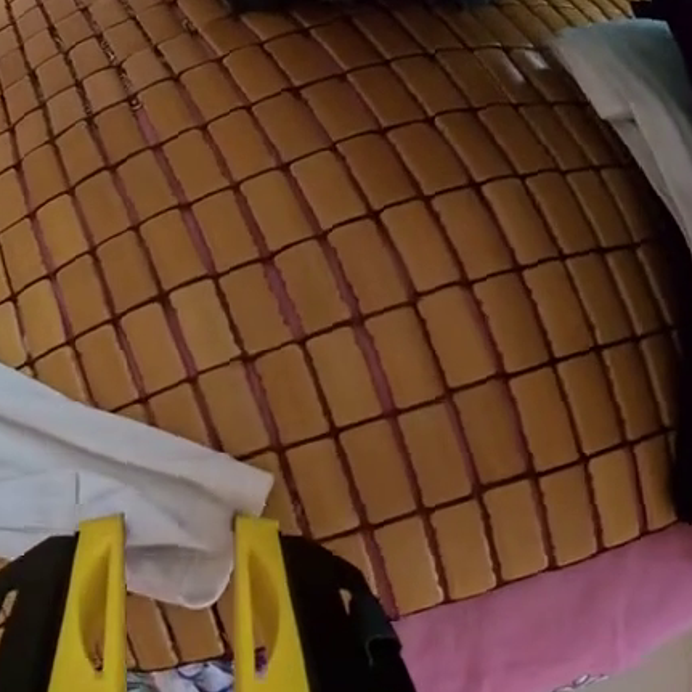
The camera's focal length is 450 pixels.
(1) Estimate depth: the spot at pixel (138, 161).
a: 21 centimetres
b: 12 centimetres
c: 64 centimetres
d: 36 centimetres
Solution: a
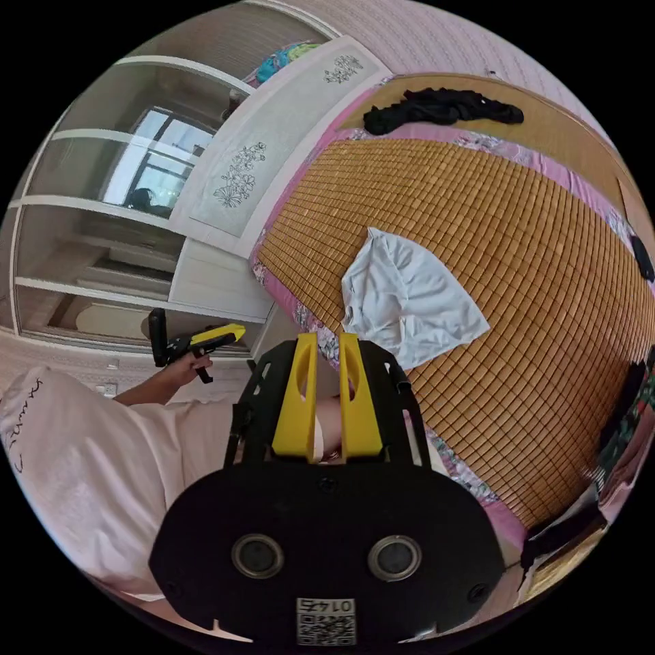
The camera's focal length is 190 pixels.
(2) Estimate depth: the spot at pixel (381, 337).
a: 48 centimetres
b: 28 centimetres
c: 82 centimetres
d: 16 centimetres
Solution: a
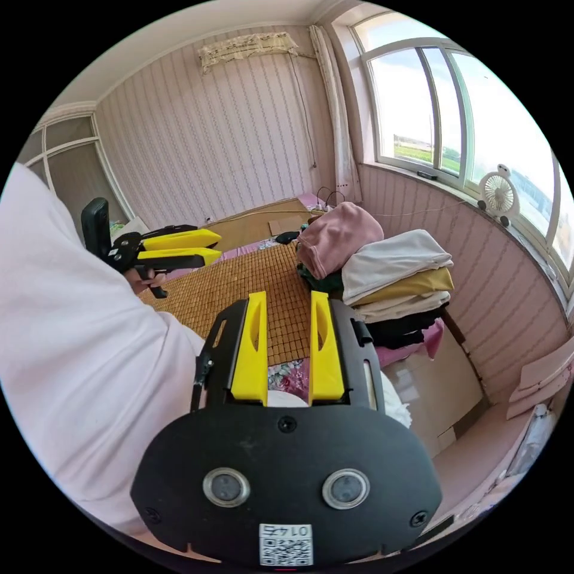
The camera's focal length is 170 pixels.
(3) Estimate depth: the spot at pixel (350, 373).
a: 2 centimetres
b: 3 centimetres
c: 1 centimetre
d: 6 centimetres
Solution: d
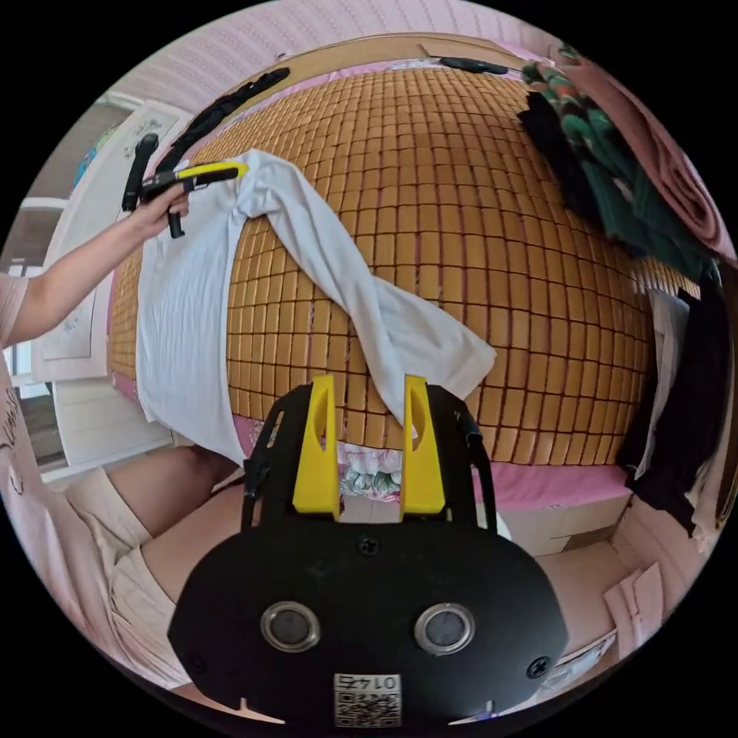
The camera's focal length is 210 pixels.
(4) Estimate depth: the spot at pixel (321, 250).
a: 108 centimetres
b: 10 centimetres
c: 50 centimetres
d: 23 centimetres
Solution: d
